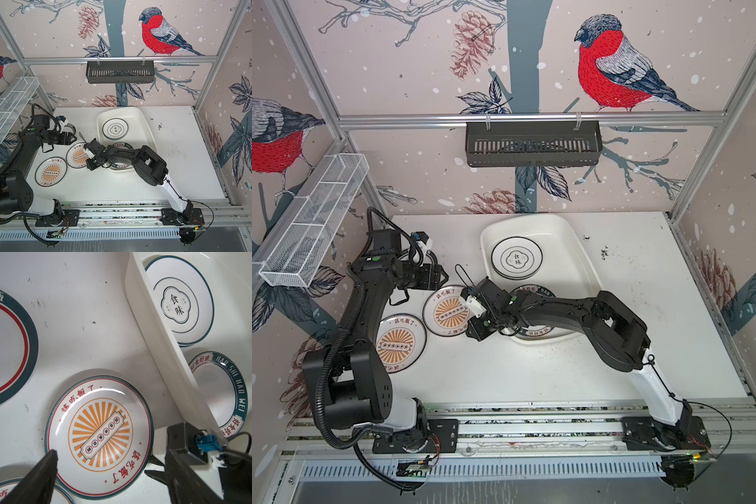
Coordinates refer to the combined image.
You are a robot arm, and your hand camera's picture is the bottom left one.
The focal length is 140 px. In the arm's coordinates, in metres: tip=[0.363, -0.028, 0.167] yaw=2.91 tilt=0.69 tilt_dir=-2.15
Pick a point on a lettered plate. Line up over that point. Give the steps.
Lettered plate: at (215, 391)
Where the gripper would land: (84, 423)
Error right in the image ≈ 0.285 m
Error up in the image ≈ 0.052 m
Image right, in the arm's axes = (cos(yaw), sin(yaw)) = (cos(2.91), sin(2.91)) = (-0.973, 0.230)
Image up, in the arm's axes = (-sin(yaw), cos(yaw)) = (-0.230, -0.973)
Move = error right · image right + error up · image up = 0.285 · (-0.973, 0.230) + 0.052 · (-0.230, -0.973) = (-0.289, 0.015) m
New position = tip + move = (0.363, -0.028) + (-0.289, 0.015) = (0.074, -0.013) m
Distance to move = √((-0.289)² + 0.015²) = 0.289 m
Lined up before the move (within 0.02 m)? 0.289 ≥ 0.02, so no
